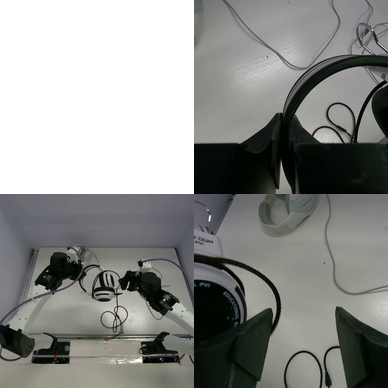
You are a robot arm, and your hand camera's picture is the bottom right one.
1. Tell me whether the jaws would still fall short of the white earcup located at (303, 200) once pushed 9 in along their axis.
yes
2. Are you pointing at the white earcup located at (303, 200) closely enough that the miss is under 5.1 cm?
no
